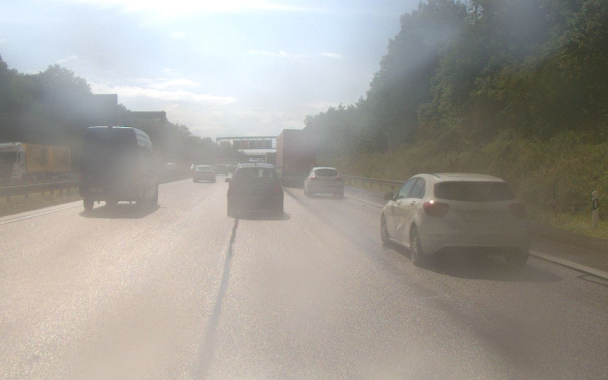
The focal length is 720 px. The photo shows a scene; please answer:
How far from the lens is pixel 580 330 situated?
23.2 feet

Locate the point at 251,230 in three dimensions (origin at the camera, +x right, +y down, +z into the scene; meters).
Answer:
(-1.25, 0.93, 17.34)

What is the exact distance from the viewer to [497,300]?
848 centimetres

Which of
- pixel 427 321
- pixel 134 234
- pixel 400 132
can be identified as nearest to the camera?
pixel 427 321

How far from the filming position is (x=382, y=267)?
11.3 metres

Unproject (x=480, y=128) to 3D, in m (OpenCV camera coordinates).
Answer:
(11.86, -3.95, 49.19)

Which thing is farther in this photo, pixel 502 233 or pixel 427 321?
pixel 502 233

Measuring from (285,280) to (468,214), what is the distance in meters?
2.89

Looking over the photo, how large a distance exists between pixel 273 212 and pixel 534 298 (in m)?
13.2

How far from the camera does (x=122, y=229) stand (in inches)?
673

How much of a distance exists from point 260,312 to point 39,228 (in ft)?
35.6

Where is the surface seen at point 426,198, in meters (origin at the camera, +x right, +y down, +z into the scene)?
(1.82, 0.11, 10.90)

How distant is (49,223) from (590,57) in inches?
1048

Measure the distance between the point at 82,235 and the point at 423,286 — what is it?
344 inches

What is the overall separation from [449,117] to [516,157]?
1626 cm

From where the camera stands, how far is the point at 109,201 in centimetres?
2187

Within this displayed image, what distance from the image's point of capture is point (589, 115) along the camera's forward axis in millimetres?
35604

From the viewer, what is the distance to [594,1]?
30864mm

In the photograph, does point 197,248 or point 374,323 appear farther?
point 197,248

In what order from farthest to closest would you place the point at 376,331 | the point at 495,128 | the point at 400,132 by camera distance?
1. the point at 400,132
2. the point at 495,128
3. the point at 376,331

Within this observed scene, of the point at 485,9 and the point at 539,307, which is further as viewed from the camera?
the point at 485,9

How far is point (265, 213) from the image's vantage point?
77.2 feet

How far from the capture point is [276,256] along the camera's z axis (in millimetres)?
12385
